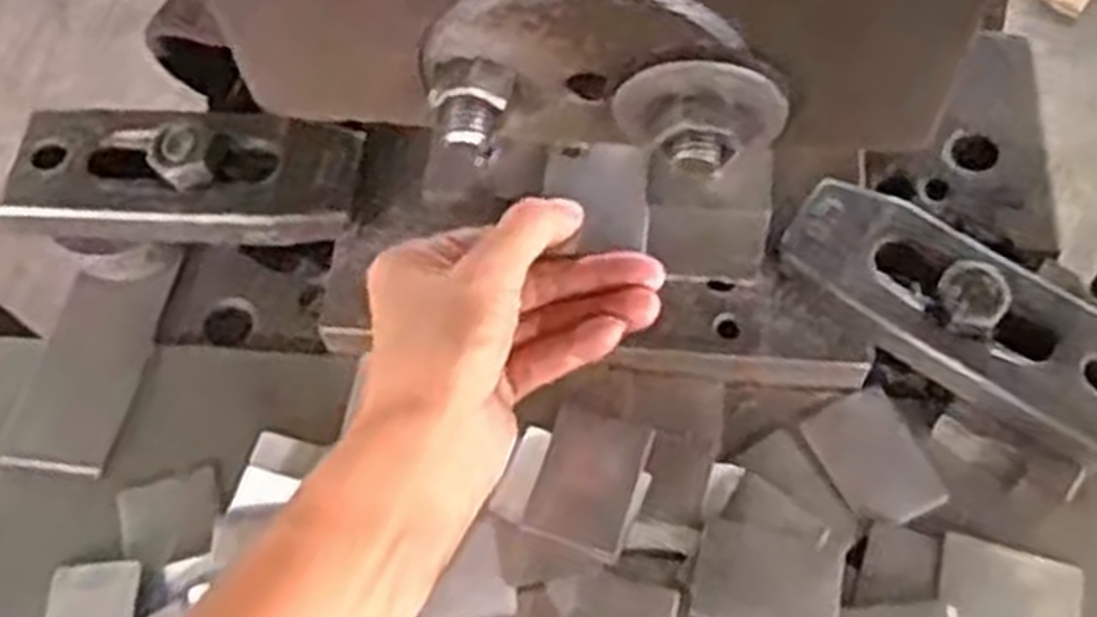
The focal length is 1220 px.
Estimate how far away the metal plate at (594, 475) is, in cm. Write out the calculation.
Edges: (618, 418), (571, 553)
True size ≈ 5.0 cm
Size in pixels = √((618 - 571)² + (553 - 418)²) = 143 px
Depth = focal length · true size / size in pixels = 1220 · 5.0 / 143 = 42.7 cm
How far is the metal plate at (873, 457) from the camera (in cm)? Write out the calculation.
Edges: (833, 400), (912, 523)
True size ≈ 5.3 cm
Size in pixels = √((912 - 833)² + (523 - 400)²) = 146 px
Depth = focal length · true size / size in pixels = 1220 · 5.3 / 146 = 44.3 cm
